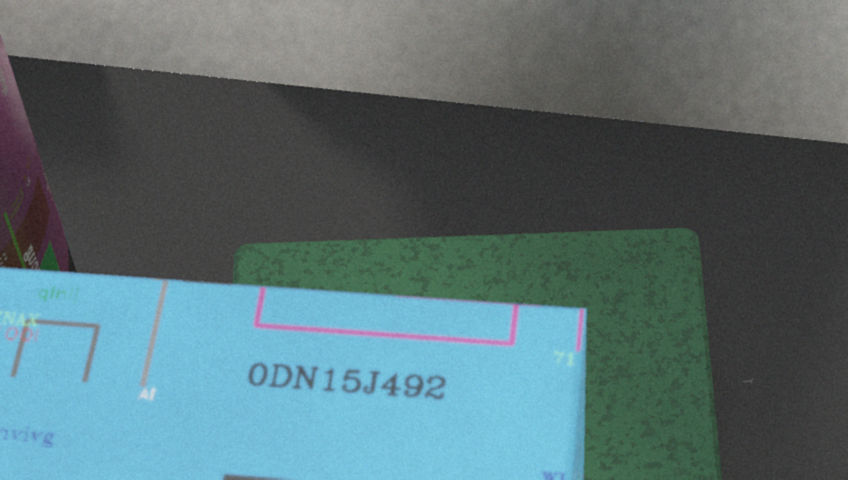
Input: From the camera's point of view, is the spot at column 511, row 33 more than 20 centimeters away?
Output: yes
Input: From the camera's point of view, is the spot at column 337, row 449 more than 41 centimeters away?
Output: no
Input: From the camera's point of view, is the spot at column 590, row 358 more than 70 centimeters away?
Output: no
